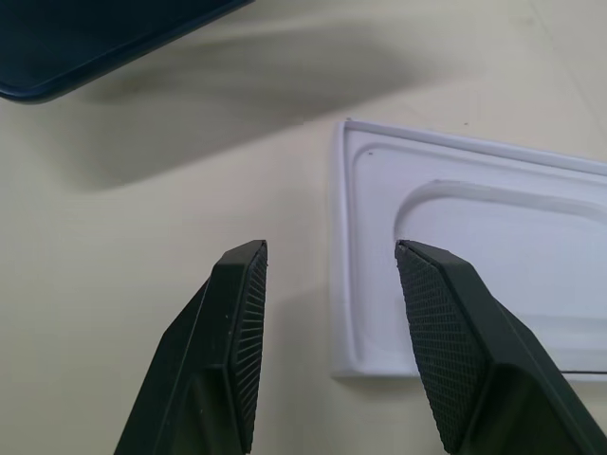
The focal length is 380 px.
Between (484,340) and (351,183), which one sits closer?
(484,340)

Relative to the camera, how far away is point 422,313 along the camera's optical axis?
8.3 centimetres

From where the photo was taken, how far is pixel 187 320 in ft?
0.22

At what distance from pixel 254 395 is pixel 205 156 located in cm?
10.2

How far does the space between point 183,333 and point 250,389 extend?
0.67 inches

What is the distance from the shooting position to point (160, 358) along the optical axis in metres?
0.06

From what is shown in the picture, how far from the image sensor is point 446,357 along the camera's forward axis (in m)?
0.07

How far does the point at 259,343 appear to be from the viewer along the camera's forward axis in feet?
0.25

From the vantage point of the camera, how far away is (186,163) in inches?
5.75

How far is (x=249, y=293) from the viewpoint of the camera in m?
0.07

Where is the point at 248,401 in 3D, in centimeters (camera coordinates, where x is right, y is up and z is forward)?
(-0.9, -3.2, 6.8)

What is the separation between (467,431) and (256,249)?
0.05 metres

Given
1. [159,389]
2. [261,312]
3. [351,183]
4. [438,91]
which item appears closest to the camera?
[159,389]

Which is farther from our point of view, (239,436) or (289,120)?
(289,120)

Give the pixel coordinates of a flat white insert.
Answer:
(493, 237)

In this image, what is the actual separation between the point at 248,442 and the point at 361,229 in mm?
80

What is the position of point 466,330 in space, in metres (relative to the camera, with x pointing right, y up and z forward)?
(0.029, -0.018, 0.064)

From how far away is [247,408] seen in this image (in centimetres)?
6.6
